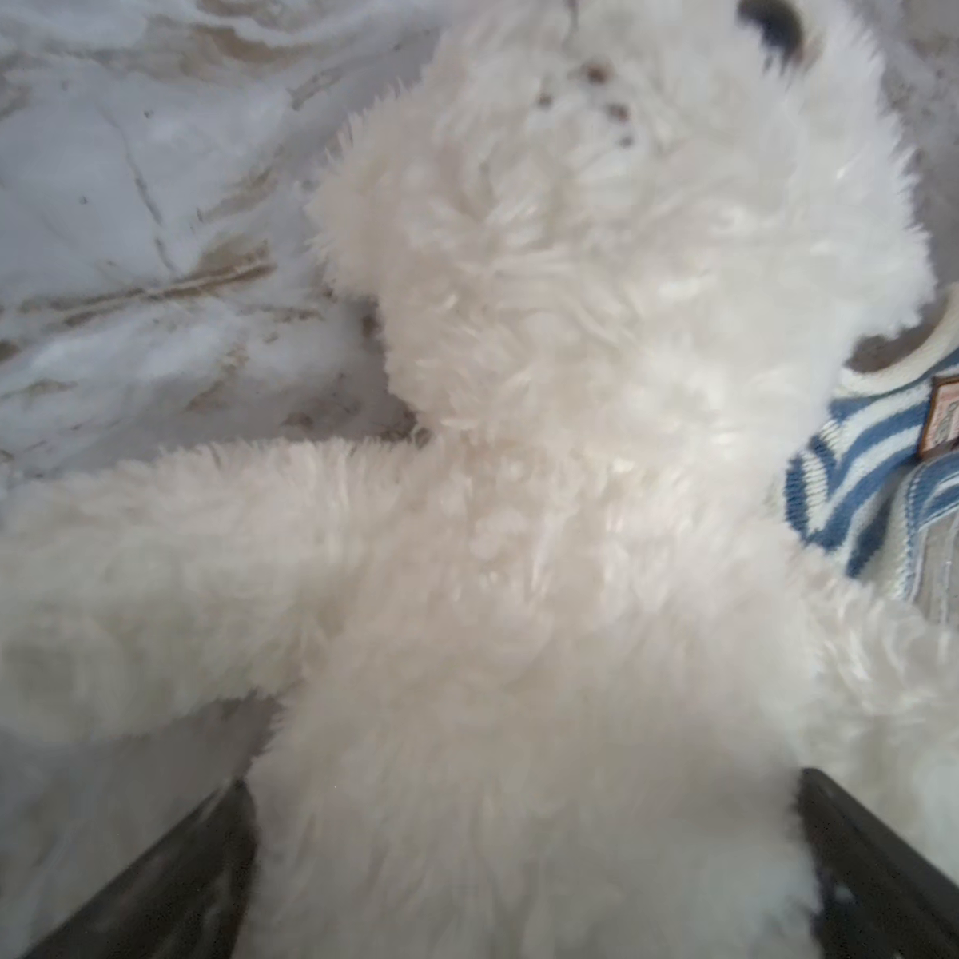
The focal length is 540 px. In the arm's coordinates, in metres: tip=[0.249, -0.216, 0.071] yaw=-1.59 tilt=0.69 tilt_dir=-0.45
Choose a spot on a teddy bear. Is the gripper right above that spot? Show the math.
Teddy bear: pixel (537, 621)
Spot straight below the gripper: (514, 817)
Offset right in the image: about -0.003 m
Offset up in the image: about 0.032 m
Image right, in the arm's axes = (cos(yaw), sin(yaw)) = (cos(-1.59), sin(-1.59)) = (-0.019, -1.000)
Image up, in the arm's axes = (-sin(yaw), cos(yaw)) = (1.000, -0.019)
Move = offset right * image right + offset up * image up = -0.003 * (-0.019, -1.000) + 0.032 * (1.000, -0.019) = (0.032, 0.002) m
Target = tip + move = (0.249, -0.216) + (0.032, 0.002) = (0.281, -0.214) m
Distance to move = sqrt(0.032^2 + 0.002^2) = 0.032 m
Lined up (within 0.02 m)? 0.032 >= 0.02, so no
